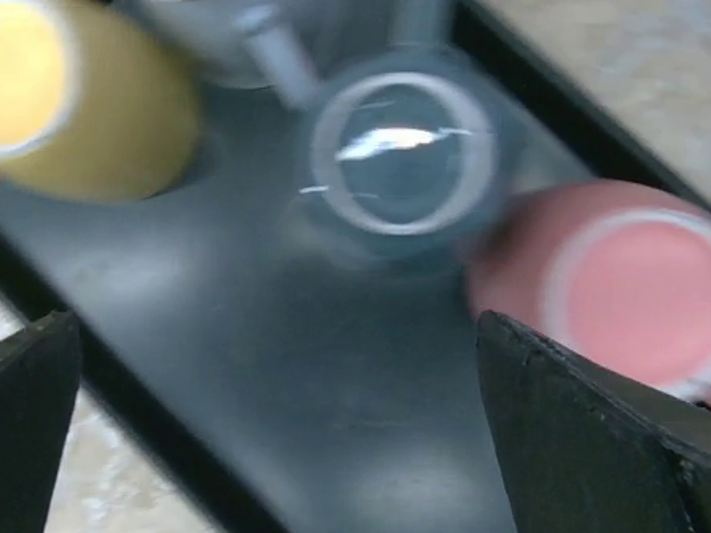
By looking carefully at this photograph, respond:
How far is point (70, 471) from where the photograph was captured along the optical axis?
0.329 m

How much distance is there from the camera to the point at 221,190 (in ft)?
1.037

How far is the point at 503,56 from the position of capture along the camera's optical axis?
0.951 feet

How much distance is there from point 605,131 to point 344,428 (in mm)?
168

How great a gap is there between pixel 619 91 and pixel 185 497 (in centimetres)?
25.6

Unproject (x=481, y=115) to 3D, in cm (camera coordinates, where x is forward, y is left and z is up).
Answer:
(19.8, -3.5, 4.3)

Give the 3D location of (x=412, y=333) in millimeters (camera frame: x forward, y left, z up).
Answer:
(315, -25, -30)

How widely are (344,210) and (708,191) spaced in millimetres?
182

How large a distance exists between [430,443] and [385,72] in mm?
180

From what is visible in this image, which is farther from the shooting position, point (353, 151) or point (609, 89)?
point (609, 89)

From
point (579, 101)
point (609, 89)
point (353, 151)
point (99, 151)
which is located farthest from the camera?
point (609, 89)

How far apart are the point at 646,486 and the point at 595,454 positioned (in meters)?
0.013

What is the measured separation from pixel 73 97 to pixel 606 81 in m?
0.218

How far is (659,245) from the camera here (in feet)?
0.668

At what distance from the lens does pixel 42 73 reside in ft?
0.696

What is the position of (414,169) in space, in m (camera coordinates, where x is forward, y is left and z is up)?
(0.199, -0.016, 0.028)

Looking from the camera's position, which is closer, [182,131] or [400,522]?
[182,131]

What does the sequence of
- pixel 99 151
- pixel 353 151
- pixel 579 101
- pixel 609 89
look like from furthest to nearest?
pixel 609 89 → pixel 579 101 → pixel 99 151 → pixel 353 151

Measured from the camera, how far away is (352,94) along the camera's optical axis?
20.0cm

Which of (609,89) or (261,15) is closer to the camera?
(261,15)

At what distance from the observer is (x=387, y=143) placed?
7.84 inches

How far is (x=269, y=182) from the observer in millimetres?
315

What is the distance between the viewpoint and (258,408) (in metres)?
0.321
